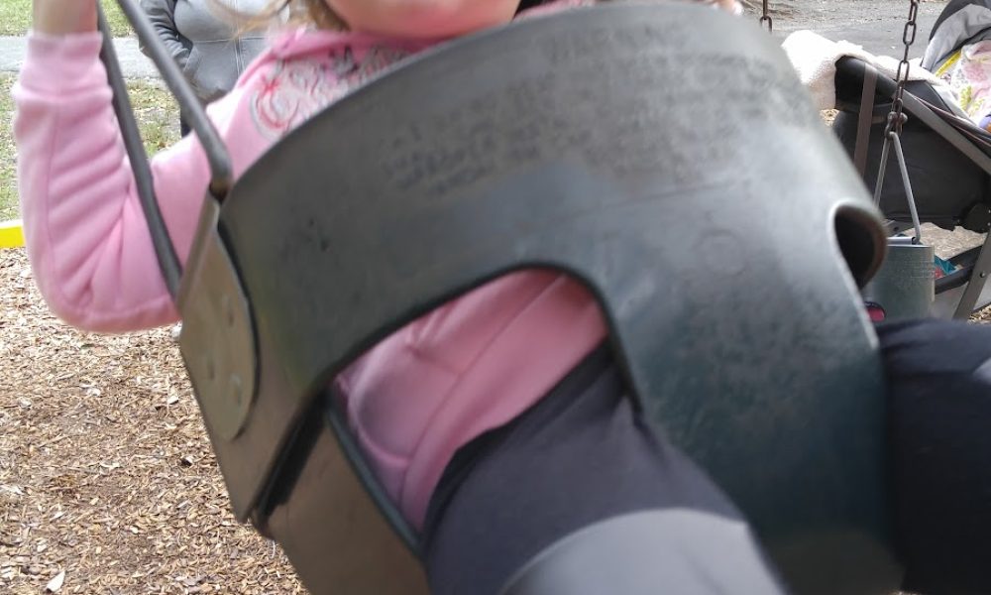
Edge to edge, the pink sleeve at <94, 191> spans 9.9 centimetres.
